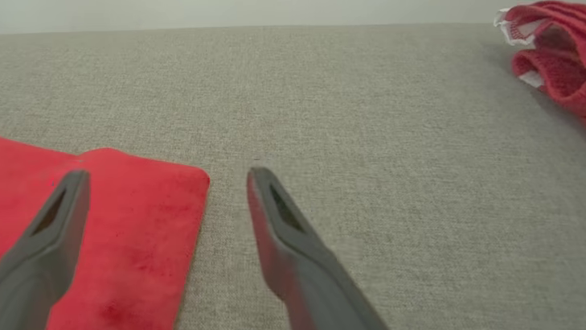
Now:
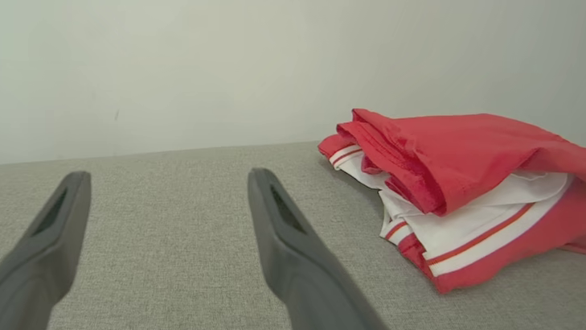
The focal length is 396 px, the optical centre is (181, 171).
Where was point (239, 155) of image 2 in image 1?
[293, 36]
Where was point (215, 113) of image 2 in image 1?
out of view
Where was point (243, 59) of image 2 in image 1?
out of view
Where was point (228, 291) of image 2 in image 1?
hidden
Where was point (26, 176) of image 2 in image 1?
[27, 47]
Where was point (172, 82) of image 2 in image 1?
out of view
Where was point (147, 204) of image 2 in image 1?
[175, 89]
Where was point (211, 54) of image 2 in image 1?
out of view
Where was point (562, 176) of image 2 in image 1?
out of view
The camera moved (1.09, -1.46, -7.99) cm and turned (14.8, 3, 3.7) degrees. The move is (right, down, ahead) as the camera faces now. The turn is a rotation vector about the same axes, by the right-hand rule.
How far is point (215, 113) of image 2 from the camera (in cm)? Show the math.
In image 1: out of view, so can't triangulate
Depth by eye ≈ 66.1 cm
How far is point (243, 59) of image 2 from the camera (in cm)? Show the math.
In image 1: out of view, so can't triangulate
Depth by eye ≈ 62.3 cm
